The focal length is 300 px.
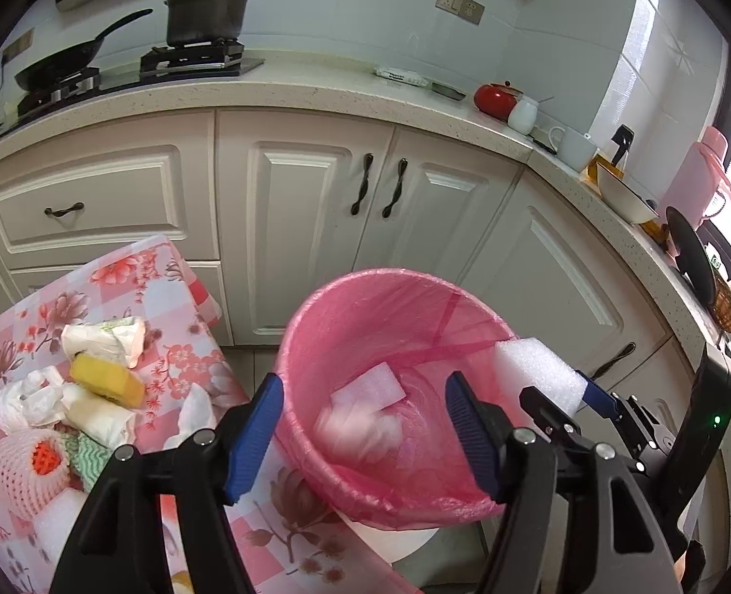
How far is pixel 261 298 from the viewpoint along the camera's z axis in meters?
0.69

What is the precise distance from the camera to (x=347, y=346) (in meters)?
0.36

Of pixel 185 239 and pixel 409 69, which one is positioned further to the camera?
pixel 409 69

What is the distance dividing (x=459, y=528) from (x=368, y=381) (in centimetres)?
68.3

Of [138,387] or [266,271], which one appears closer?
[138,387]

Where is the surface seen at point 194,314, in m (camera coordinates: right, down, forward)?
(-0.186, 0.019, 0.287)

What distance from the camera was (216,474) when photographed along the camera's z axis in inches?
2.60

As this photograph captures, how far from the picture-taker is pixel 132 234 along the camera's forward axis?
46.2cm

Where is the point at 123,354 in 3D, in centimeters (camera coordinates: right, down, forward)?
(-22.1, 5.2, 20.3)

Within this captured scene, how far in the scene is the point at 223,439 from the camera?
0.08m

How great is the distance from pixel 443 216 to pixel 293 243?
322mm

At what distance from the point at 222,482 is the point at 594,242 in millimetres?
551

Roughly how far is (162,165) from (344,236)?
38.8 cm

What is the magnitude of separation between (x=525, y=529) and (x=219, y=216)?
587mm

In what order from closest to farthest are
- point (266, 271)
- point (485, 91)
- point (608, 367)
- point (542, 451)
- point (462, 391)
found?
point (542, 451), point (462, 391), point (608, 367), point (266, 271), point (485, 91)

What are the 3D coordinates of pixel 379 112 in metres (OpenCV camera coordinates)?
(0.021, -0.280, 0.391)

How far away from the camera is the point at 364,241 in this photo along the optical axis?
2.054 ft

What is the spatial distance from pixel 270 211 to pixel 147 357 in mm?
362

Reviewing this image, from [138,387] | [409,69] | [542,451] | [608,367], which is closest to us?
[542,451]

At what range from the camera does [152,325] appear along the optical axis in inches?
10.29

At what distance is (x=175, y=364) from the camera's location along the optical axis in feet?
0.80

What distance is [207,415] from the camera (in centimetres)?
19.5

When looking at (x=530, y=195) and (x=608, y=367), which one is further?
(x=530, y=195)
